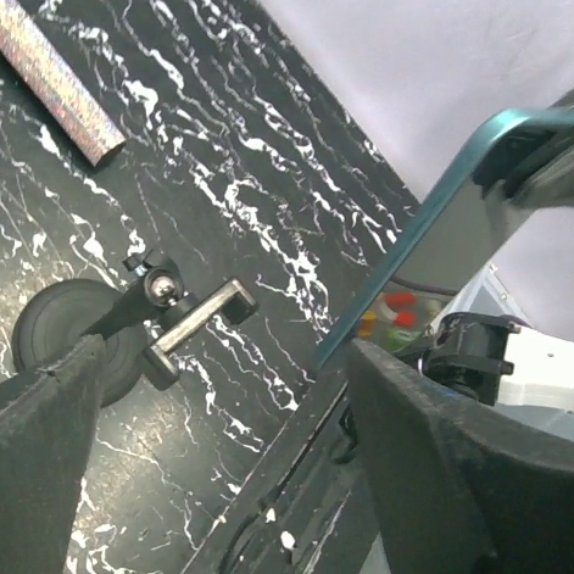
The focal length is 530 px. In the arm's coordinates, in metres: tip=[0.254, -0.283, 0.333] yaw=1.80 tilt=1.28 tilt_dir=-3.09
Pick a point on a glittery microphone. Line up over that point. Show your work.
Glittery microphone: at (49, 68)
Spot straight below the gripper: (15, 431)
Offset right in the image ≈ -0.022 m, ignoring height (the point only appears right of the landing spot because of the viewpoint)
Offset up in the image ≈ 0.309 m
Image right, in the arm's axes = (cos(yaw), sin(yaw)) = (cos(1.80), sin(1.80)) = (-0.227, 0.974)
Image up, in the arm's axes = (-sin(yaw), cos(yaw)) = (-0.974, -0.227)
Move = offset right × image right + offset up × image up = -0.022 × (-0.227, 0.974) + 0.309 × (-0.974, -0.227) = (-0.296, -0.092) m
Goal = tip + move = (0.254, -0.283) + (-0.296, -0.092) = (-0.042, -0.375) m
Distance to move = √((-0.296)² + (-0.092)²) = 0.310 m
Lined up before moving (within 0.02 m)? 0.310 ≥ 0.02, so no
